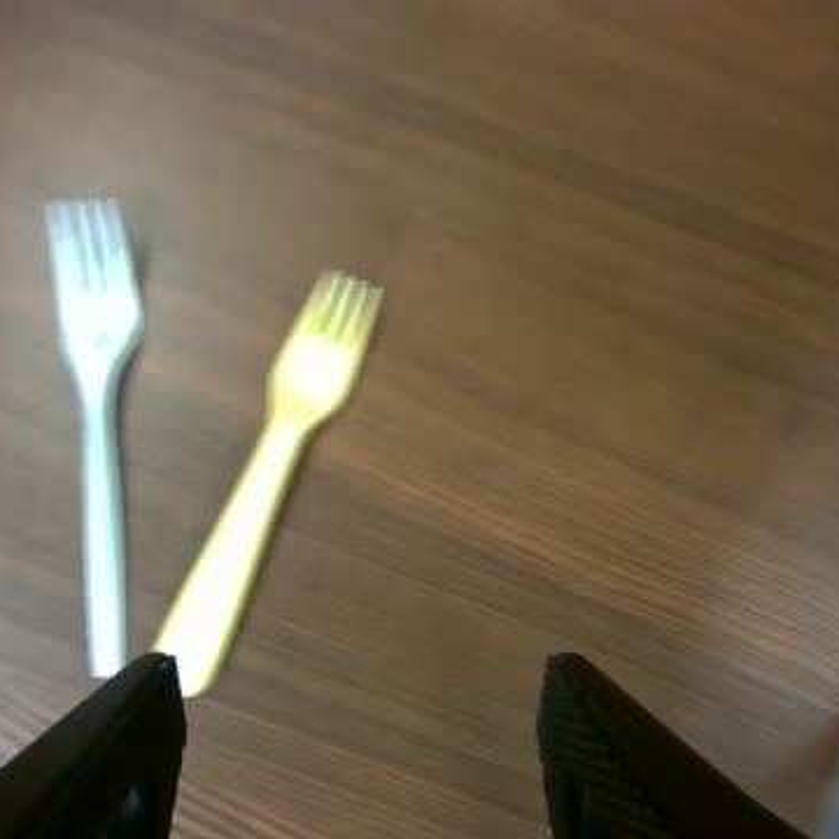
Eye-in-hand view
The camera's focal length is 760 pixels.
How far forward of the tool tip is the white fork at (101,322), along the tool axis (mm)?
Answer: Still 191 millimetres.
Determine whether the white fork at (101,322) is positioned to the right of the gripper in the frame. True or false?
Answer: false
